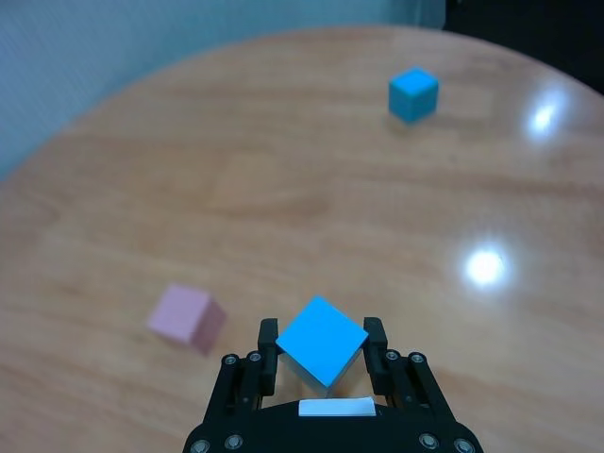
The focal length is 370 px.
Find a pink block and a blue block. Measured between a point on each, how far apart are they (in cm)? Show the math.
Pink block: at (187, 316), depth ≈ 21.4 cm
Blue block: at (413, 89), depth ≈ 30.3 cm
Offset in the image plane ≈ 23.0 cm
Depth offset = 30.3 − 21.4 = 8.9 cm
Total distance = √(offset in the image plane² + depth offset²) = √(23.0² + 8.9²) = 24.7 cm
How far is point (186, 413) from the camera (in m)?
0.211
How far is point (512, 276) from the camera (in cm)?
22.4
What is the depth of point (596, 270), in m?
0.218
